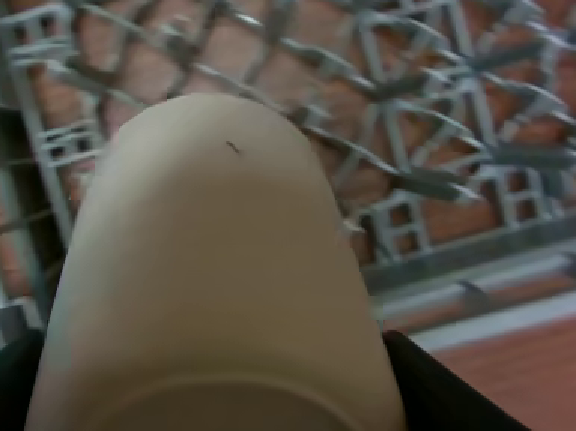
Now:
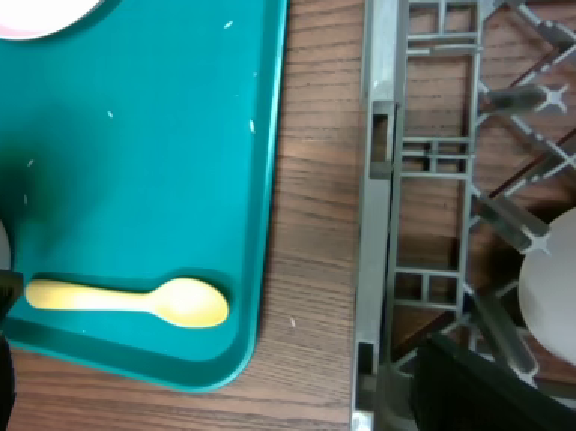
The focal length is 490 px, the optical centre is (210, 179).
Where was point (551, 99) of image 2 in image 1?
[52, 67]
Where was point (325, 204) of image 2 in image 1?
hidden
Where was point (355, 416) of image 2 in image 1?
hidden
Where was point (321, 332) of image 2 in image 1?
hidden
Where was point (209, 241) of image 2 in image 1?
out of view
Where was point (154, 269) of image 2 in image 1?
out of view
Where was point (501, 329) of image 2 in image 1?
hidden
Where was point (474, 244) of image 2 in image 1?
hidden
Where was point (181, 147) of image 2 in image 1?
out of view
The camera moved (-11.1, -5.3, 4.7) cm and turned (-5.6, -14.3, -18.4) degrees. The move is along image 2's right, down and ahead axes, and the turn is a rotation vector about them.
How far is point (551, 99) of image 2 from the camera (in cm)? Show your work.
Same point in image 1: (52, 67)
Lens distortion: small
Corrected for the turn = (52, 67) rotated by (5.6, 14.3, 18.4) degrees = (225, -4)
Shift in x = 225 − 551 = -326 px
Pixels from centre = 225 − 210 = 15 px
Depth = (focal length × move right − pixels from centre × move ahead) / shift = (490 × (-11.1) − 15 × 4.7) / (-326) = (-5439 − 70.5) / (-326) = -5509.5 / (-326) = 16.9 cm
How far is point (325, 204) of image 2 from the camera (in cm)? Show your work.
Same point in image 1: hidden, so can't triangulate
Depth by eye ≈ 29.3 cm
